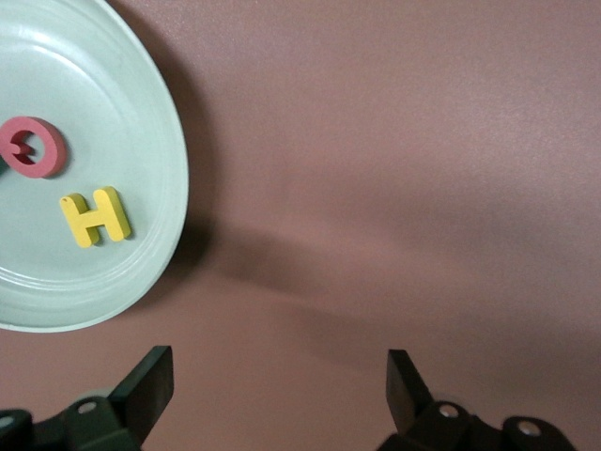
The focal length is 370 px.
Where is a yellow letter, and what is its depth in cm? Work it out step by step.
Location: (84, 220)
Opposite edges: (70, 225), (122, 208)
Size in the image = sqrt((122 - 70)^2 + (225 - 208)^2) = 55 px
Physical size: about 3.2 cm
Distance from the camera = focal length * physical size / size in the image = 370 * 3.2 / 55 = 21.5 cm
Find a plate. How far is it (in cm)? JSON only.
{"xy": [78, 70], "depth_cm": 19.0}
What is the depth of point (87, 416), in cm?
10.0
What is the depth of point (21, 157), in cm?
19.9
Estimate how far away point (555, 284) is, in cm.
22.1
